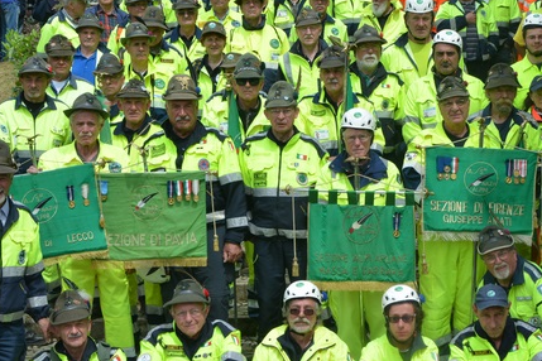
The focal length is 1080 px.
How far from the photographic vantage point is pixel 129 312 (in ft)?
28.1

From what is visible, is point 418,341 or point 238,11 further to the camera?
point 238,11

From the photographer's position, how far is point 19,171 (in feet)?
29.3

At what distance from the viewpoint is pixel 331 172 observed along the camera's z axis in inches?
337

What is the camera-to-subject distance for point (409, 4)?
415 inches

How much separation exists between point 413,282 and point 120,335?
2303mm

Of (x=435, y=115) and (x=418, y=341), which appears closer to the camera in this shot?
(x=418, y=341)

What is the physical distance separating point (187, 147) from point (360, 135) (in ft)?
4.69

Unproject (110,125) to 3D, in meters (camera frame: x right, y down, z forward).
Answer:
(-1.36, -0.47, 9.32)

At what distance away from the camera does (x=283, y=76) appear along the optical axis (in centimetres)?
1071

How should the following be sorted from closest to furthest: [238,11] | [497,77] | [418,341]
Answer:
1. [418,341]
2. [497,77]
3. [238,11]

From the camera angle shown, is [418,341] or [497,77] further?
[497,77]

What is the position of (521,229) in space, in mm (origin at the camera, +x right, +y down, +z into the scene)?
(1959, 381, 8337)

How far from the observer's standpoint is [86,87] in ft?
33.6

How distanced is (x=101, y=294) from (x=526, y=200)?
3.40 meters

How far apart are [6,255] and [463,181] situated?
342 centimetres

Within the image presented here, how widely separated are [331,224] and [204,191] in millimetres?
1043

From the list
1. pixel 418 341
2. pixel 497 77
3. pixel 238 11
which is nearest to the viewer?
pixel 418 341

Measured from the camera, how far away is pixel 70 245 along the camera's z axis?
8293 millimetres

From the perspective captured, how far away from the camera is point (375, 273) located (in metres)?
8.13

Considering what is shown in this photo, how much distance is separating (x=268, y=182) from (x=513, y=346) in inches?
94.9

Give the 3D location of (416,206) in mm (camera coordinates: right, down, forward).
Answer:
(1151, 205, 8492)

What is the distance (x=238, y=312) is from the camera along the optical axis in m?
9.76
